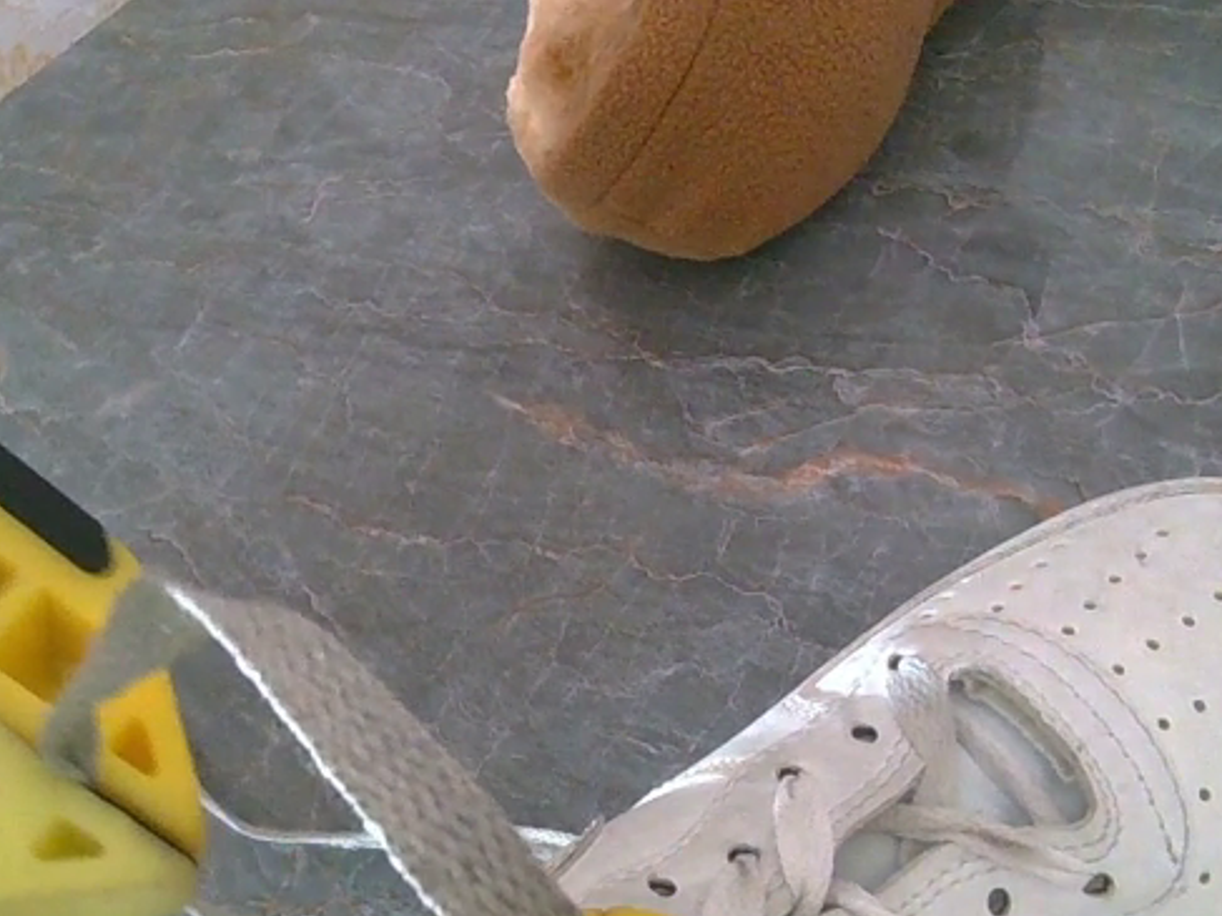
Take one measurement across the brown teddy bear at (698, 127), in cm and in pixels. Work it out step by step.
True span ≈ 10.0 cm
Edge pixels: (513, 127), (889, 127)
Span in the image = 889 − 513 = 376 px
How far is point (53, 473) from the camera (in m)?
0.332
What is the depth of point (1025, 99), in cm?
28.9
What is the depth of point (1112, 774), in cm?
13.7
